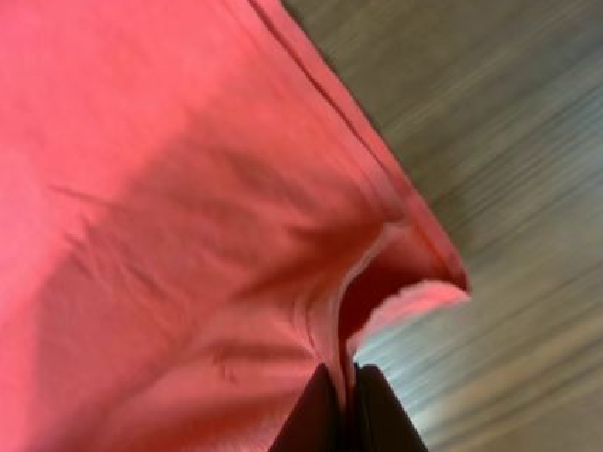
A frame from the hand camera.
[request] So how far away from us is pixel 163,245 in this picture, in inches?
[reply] 10.4
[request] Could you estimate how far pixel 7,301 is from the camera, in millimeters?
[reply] 305
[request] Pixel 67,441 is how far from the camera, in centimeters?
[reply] 34.0
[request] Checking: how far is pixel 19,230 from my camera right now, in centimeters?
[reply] 28.4
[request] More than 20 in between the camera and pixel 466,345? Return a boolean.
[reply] false
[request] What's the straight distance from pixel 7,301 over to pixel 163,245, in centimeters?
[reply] 11.7
